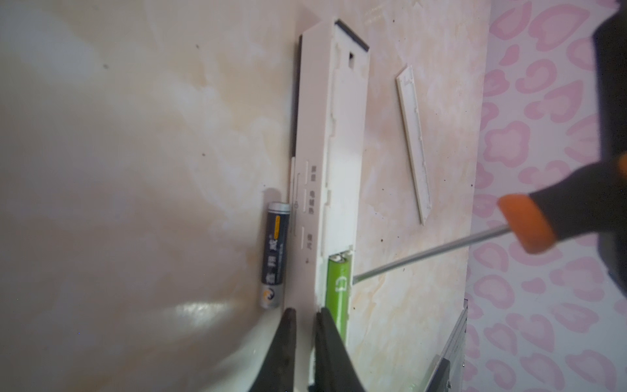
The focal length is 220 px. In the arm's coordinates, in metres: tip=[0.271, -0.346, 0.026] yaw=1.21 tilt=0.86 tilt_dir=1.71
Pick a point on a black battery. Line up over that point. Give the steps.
Black battery: at (274, 258)
Going straight down, the gripper lands at: (303, 322)
Offset right in the image ≈ -0.006 m
Offset up in the image ≈ 0.024 m
Image right, in the arm's axes = (cos(yaw), sin(yaw)) = (cos(1.21), sin(1.21)) = (0.353, 0.936)
Image up, in the arm's axes = (-sin(yaw), cos(yaw)) = (-0.936, 0.353)
Move = offset right * image right + offset up * image up = -0.006 * (0.353, 0.936) + 0.024 * (-0.936, 0.353) = (-0.025, 0.003) m
New position = tip + move = (0.271, -0.346) + (-0.025, 0.003) = (0.246, -0.343) m
Length of the move = sqrt((-0.025)^2 + 0.003^2) = 0.025 m
Lined up to begin with (within 0.02 m)? 0.025 >= 0.02, so no
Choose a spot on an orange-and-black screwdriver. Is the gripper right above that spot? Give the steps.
Orange-and-black screwdriver: at (526, 224)
Going straight down, the gripper lands at: (303, 322)
Offset right in the image ≈ 0.031 m
Offset up in the image ≈ 0.045 m
Image right, in the arm's axes = (cos(yaw), sin(yaw)) = (cos(1.21), sin(1.21)) = (0.353, 0.936)
Image up, in the arm's axes = (-sin(yaw), cos(yaw)) = (-0.936, 0.353)
Move = offset right * image right + offset up * image up = 0.031 * (0.353, 0.936) + 0.045 * (-0.936, 0.353) = (-0.031, 0.045) m
New position = tip + move = (0.271, -0.346) + (-0.031, 0.045) = (0.240, -0.301) m
Length of the move = sqrt((-0.031)^2 + 0.045^2) = 0.055 m
Lined up (within 0.02 m)? 0.055 >= 0.02, so no
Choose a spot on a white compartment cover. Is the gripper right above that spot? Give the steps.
White compartment cover: at (414, 142)
Going straight down, the gripper lands at: (303, 322)
Offset right in the image ≈ 0.159 m
Offset up in the image ≈ 0.088 m
Image right, in the arm's axes = (cos(yaw), sin(yaw)) = (cos(1.21), sin(1.21)) = (0.353, 0.936)
Image up, in the arm's axes = (-sin(yaw), cos(yaw)) = (-0.936, 0.353)
Move = offset right * image right + offset up * image up = 0.159 * (0.353, 0.936) + 0.088 * (-0.936, 0.353) = (-0.026, 0.180) m
New position = tip + move = (0.271, -0.346) + (-0.026, 0.180) = (0.245, -0.166) m
Length of the move = sqrt((-0.026)^2 + 0.180^2) = 0.182 m
Lined up (within 0.02 m)? 0.182 >= 0.02, so no
